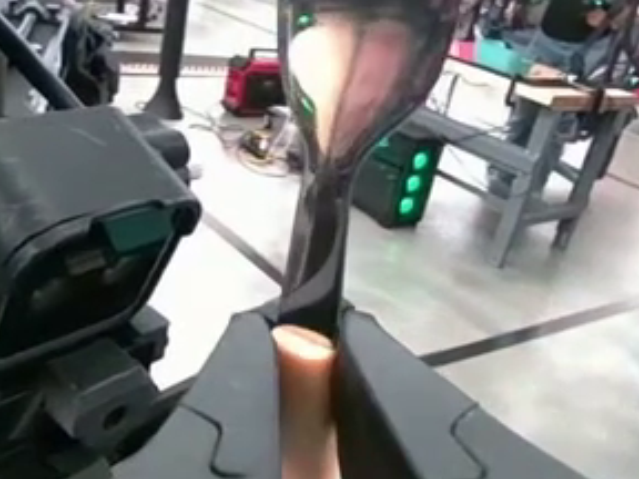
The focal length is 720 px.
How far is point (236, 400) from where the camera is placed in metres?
0.078

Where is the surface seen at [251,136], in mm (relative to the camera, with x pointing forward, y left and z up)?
(4238, 408, 605)

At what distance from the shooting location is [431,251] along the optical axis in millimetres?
3411

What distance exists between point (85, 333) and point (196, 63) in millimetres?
5161

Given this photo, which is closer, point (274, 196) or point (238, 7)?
point (274, 196)

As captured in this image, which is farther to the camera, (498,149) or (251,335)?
(498,149)

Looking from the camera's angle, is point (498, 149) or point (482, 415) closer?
point (482, 415)

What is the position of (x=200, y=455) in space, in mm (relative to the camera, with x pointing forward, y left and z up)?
(66, 11, -20)

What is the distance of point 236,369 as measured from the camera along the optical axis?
8.7 cm

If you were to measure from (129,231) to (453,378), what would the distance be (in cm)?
244.9

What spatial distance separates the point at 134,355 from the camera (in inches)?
7.04

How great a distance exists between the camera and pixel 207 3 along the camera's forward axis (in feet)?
17.687

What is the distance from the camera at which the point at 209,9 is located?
17.734 feet

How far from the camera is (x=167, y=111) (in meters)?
4.241

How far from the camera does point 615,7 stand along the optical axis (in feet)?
11.211

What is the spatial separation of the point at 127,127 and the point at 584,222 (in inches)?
165.22

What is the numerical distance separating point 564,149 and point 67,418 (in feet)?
12.456

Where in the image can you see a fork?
(351, 56)
